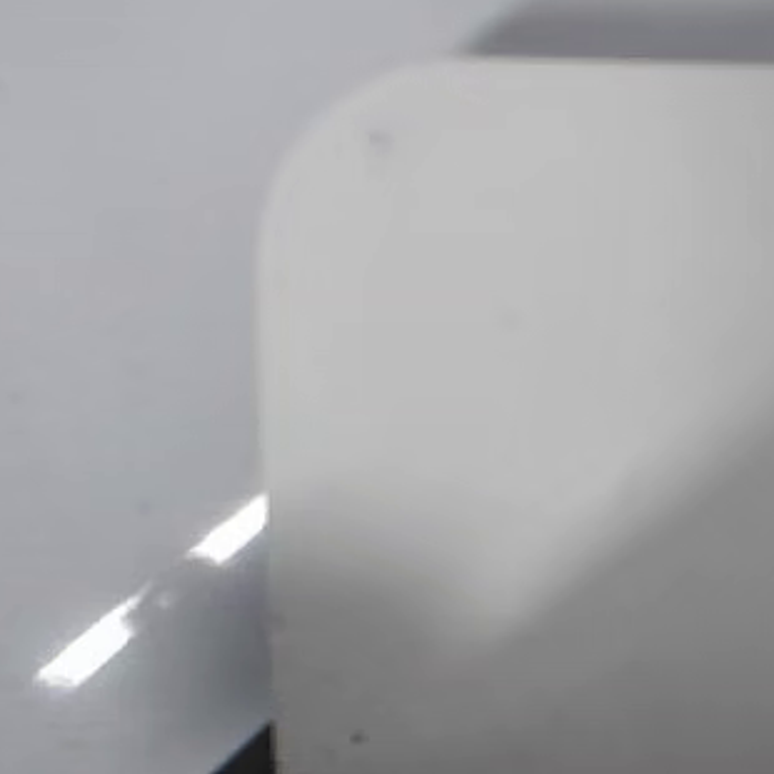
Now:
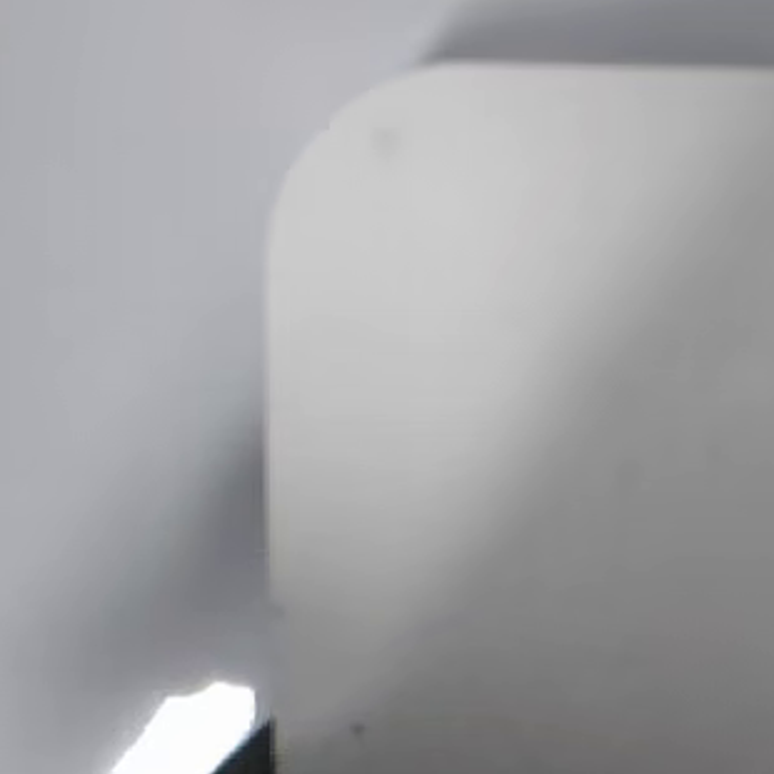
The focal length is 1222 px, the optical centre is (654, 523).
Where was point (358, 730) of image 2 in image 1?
moved
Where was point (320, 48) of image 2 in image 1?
out of view
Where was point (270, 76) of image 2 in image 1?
out of view
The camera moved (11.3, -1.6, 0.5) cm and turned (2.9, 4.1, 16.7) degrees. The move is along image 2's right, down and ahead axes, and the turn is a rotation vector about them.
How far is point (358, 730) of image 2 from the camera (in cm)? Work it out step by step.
Same point in image 1: it moved, so can't triangulate
Estimated depth ≈ 9.8 cm
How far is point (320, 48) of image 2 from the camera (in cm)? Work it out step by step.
Same point in image 1: out of view, so can't triangulate
Estimated depth ≈ 12.1 cm
